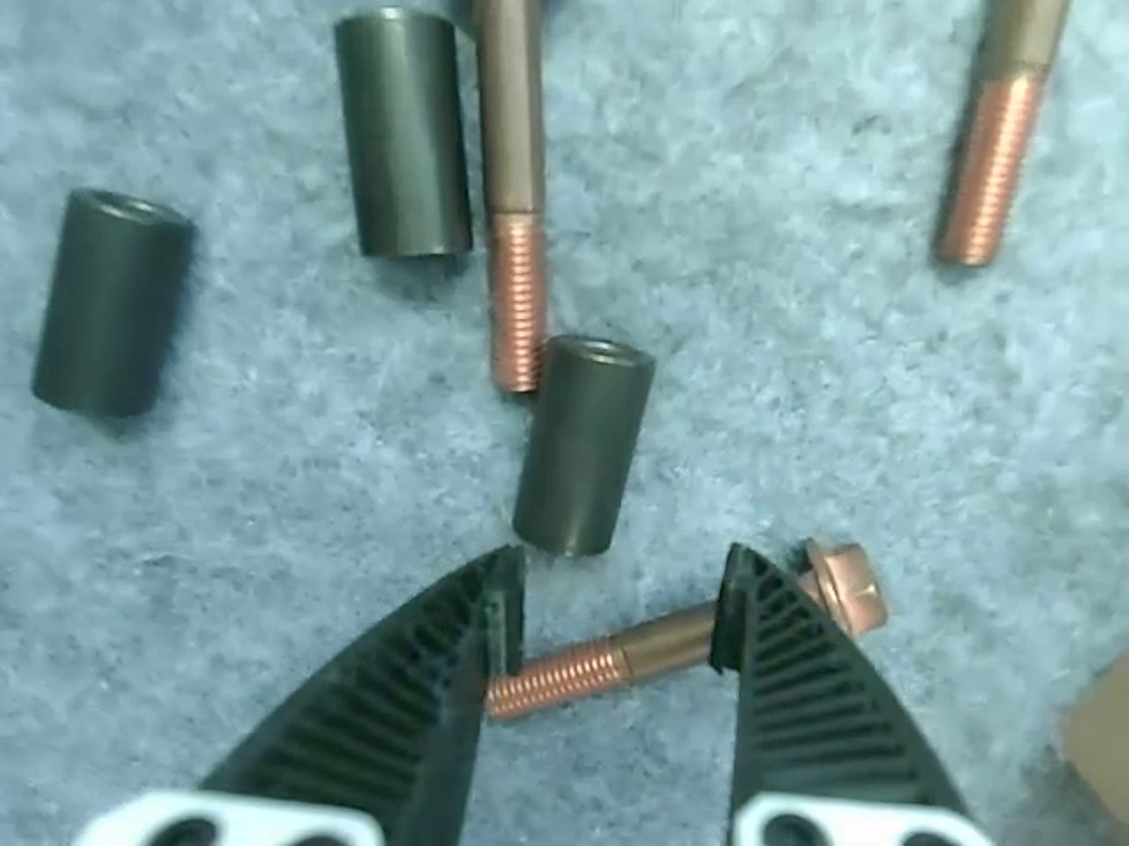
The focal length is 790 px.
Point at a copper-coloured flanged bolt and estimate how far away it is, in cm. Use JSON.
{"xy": [653, 645], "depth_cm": 14.2}
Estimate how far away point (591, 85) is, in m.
0.127
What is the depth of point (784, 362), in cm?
13.6
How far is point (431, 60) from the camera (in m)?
0.115
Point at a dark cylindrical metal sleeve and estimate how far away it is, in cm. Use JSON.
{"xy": [583, 445], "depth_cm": 12.6}
